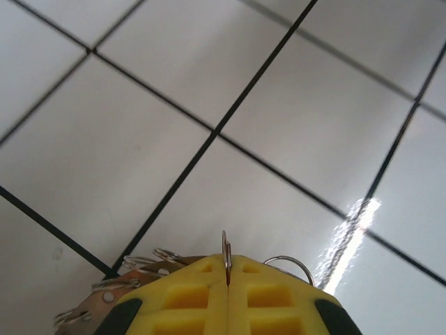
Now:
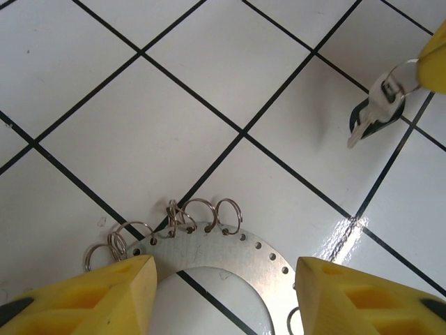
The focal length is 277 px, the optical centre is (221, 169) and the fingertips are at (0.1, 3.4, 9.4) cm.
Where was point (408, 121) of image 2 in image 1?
[410, 99]
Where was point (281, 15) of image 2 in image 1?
out of view
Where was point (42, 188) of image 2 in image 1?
out of view
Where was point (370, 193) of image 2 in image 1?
[372, 188]
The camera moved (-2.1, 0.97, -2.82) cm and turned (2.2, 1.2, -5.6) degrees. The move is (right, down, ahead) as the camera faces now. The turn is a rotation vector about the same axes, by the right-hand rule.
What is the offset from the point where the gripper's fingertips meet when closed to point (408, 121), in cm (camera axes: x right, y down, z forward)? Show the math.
Match in image 1: (410, 99)
Lens distortion: small
With the camera's turn undone = (410, 99) rotated by (-2.2, -1.2, 5.6) degrees = (405, 129)
Shift in y = 129 − 121 = 8 px, too small to triangulate
Estimated depth ≈ 22.2 cm
Right of the camera ≈ 15.2 cm
Down from the camera ≈ -3.8 cm
Offset = (right, down, depth) − fingertips = (15.2, -3.8, 22.2) − (0.1, 3.4, 9.4) = (15.1, -7.2, 12.8) cm
Between the fingers? no
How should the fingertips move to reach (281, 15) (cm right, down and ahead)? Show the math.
Match in image 1: out of view, so can't triangulate
Estimated depth ≈ 23.7 cm
Right of the camera = (x − centre x) × depth / focal length = (281 − 221) × 23.7 / 277 = 5.1 cm
Down from the camera = (y − centre y) × depth / focal length = (15 − 169) × 23.7 / 277 = -13.2 cm
Offset = (right, down, depth) − fingertips = (5.1, -13.2, 23.7) − (0.1, 3.4, 9.4) = (5.0, -16.6, 14.3) cm
Between the fingers? no
